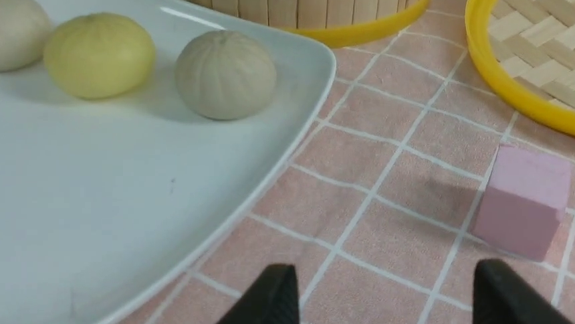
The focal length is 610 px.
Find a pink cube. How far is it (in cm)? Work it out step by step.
Pixel: (524, 201)
Edge pixels: (508, 251), (541, 153)
Span in pixels = sqrt((541 - 508)^2 + (251 - 153)^2) = 103 px
Actual span: about 4.9 cm
Depth = focal length * actual span / span in pixels = 610 * 4.9 / 103 = 29.0 cm
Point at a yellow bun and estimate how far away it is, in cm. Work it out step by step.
Pixel: (99, 49)
Edge pixels: (92, 14), (106, 97)
Span in pixels = sqrt((106 - 92)^2 + (97 - 14)^2) = 84 px
Actual span: about 4.4 cm
Depth = focal length * actual span / span in pixels = 610 * 4.4 / 84 = 32.0 cm
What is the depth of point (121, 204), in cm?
28.1
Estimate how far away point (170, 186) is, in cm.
29.1
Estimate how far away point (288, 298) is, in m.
0.103
